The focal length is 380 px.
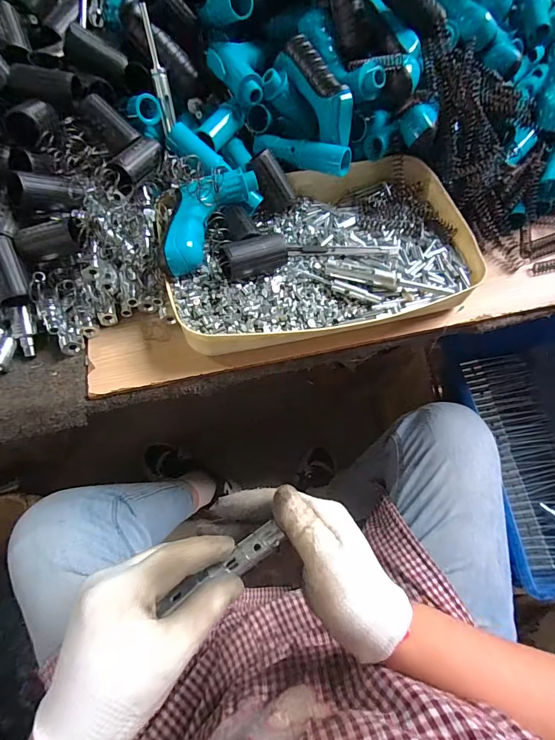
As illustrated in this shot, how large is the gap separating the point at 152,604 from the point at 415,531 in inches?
13.56

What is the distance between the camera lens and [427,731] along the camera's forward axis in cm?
20.0

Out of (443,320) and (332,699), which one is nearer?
(332,699)

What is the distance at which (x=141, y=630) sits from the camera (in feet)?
0.699

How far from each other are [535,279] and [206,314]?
393mm

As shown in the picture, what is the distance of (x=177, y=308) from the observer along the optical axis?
36.3 centimetres

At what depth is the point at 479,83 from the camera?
42.9cm

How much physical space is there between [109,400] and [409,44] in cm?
51.2

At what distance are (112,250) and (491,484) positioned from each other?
1.699 ft

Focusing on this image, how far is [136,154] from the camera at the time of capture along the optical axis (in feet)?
1.328

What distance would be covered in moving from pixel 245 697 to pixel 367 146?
22.00 inches

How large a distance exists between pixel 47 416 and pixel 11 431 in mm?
44

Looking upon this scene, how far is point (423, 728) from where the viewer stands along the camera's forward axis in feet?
0.661

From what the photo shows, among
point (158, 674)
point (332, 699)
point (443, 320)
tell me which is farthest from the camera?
point (443, 320)

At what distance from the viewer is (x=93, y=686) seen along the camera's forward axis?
200 millimetres

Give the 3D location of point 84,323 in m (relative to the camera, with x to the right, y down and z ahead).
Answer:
(-0.200, -0.048, 0.395)

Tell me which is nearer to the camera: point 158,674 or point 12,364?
point 158,674

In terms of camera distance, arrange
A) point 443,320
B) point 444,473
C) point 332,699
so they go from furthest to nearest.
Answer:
point 444,473, point 443,320, point 332,699

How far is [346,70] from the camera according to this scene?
0.439m

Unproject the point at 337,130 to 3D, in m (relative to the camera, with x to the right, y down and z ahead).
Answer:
(0.068, -0.270, 0.429)

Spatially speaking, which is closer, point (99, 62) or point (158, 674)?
point (158, 674)

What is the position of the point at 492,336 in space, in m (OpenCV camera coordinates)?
(0.400, -0.062, 0.710)

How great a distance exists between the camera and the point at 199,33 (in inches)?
17.15
